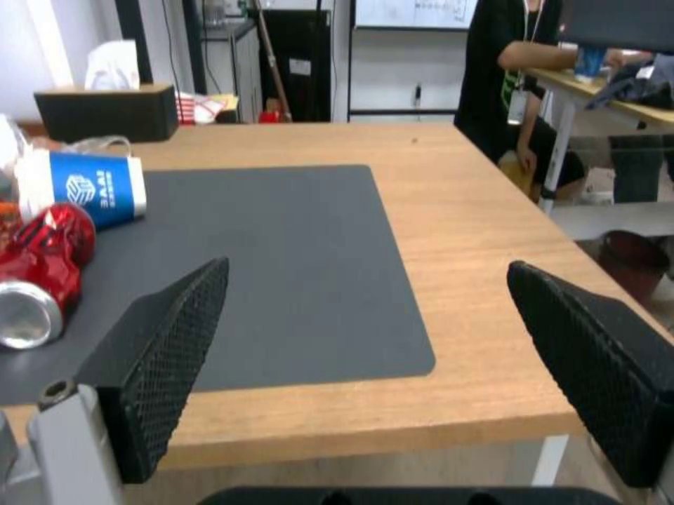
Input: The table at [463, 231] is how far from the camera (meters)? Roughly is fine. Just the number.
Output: 0.43
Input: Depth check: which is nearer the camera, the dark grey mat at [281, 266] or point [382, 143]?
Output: dark grey mat at [281, 266]
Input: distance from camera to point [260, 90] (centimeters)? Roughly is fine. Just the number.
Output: 270
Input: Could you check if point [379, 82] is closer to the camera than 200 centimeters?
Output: No.
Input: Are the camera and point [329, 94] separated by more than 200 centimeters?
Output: Yes.
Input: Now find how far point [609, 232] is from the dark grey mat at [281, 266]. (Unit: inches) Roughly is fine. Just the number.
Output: 62
